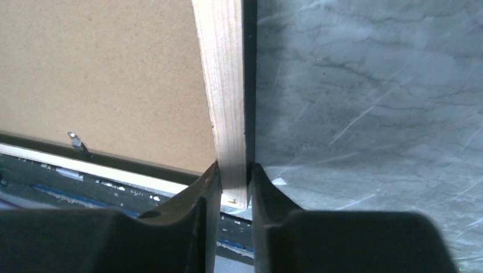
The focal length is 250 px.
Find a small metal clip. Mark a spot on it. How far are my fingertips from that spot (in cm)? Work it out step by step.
Where the fingertips would meet: at (236, 166), depth ≈ 14.9 cm
Small metal clip: at (77, 145), depth ≈ 19.5 cm
Forward = object depth - fingertip depth = 19.5 - 14.9 = 4.6 cm
Right of the fingertips ≈ -12.8 cm
Down from the fingertips ≈ -1.1 cm
Straight-line distance = sqrt(forward^2 + right^2 + down^2) = sqrt(4.6^2 + (-12.8)^2 + (-1.1)^2) = 13.6 cm
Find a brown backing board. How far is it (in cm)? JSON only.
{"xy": [101, 72], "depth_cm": 12.9}
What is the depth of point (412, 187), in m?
0.136
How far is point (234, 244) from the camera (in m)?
0.271
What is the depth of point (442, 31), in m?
0.078
